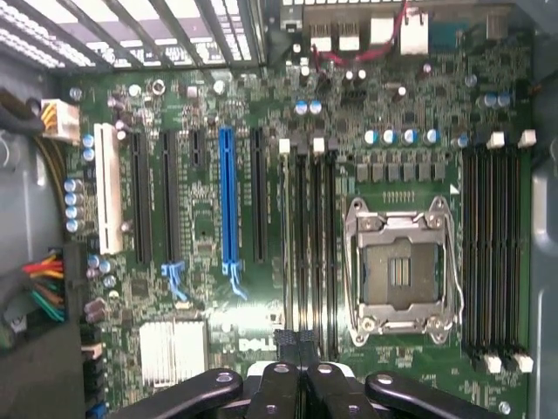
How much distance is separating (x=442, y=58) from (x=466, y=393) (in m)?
0.24

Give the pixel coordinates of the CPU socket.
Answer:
(403,266)

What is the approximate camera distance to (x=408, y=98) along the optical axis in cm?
23.3

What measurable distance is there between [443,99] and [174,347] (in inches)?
9.92

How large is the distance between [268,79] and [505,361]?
248mm

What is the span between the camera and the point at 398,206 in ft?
0.78

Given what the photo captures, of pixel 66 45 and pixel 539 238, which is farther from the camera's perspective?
pixel 539 238

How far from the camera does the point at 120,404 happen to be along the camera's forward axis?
248 mm

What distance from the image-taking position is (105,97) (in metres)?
0.24

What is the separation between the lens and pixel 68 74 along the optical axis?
0.24m

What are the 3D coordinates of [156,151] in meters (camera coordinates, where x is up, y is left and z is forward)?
(0.043, 0.085, 0.239)

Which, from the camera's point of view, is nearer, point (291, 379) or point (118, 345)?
point (291, 379)

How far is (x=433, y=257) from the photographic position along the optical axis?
236 mm

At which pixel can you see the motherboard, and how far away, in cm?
[210,288], 24.3 cm

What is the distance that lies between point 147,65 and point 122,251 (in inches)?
5.10

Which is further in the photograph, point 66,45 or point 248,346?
point 248,346

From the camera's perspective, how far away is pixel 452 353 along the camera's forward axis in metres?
0.24

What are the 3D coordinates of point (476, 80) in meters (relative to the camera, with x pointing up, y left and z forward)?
(0.090, -0.135, 0.231)

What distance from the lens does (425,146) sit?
235 millimetres
